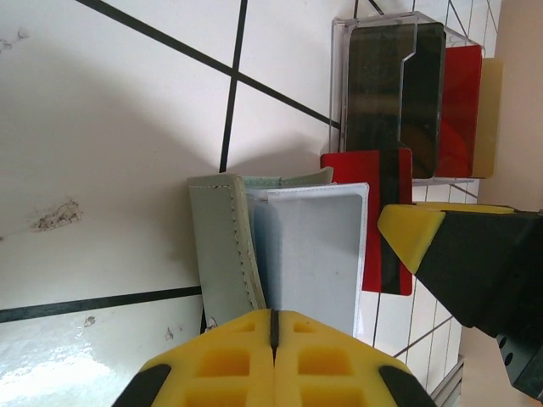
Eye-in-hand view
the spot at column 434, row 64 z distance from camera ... 19.8 centimeters
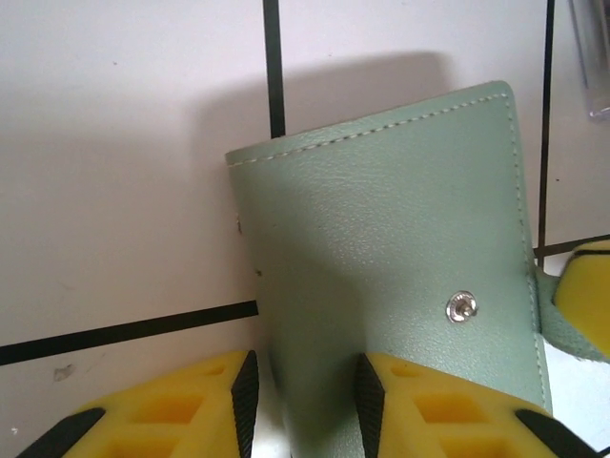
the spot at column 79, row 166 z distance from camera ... 7.5 centimeters
